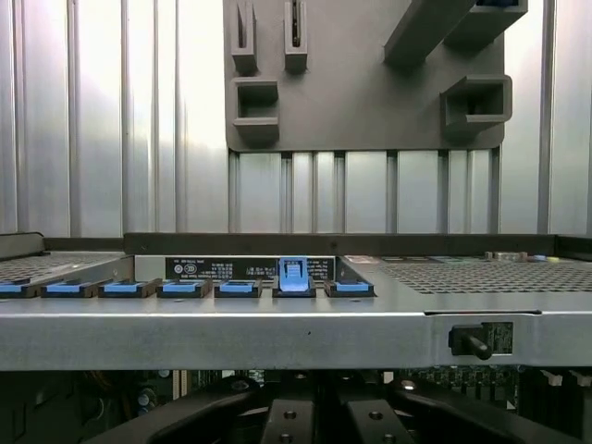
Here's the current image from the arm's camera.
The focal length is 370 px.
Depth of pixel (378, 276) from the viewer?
17.6 centimeters from the camera.

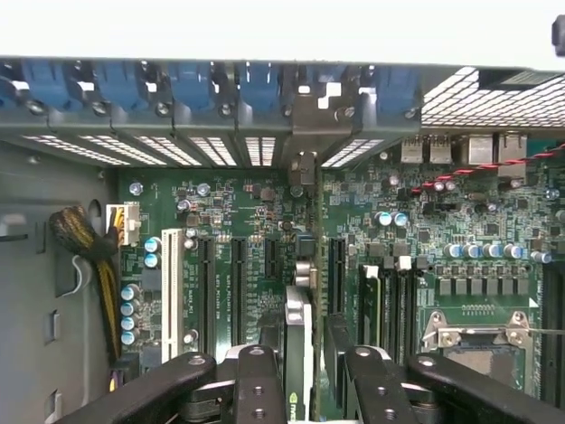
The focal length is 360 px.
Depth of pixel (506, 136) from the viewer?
20.5 centimeters from the camera.

